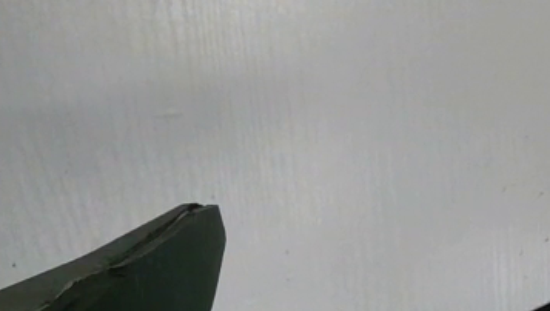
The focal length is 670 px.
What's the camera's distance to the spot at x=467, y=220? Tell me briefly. Around 32.4 cm.
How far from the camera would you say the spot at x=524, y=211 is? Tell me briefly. About 33.8 cm from the camera.
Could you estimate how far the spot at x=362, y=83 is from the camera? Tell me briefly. The camera is 28.2 cm from the spot at x=362, y=83.
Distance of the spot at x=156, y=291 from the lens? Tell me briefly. About 12.0 cm from the camera.
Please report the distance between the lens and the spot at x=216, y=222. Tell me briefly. 15.5 cm, roughly.
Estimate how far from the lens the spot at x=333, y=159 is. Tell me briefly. Roughly 28.6 cm.
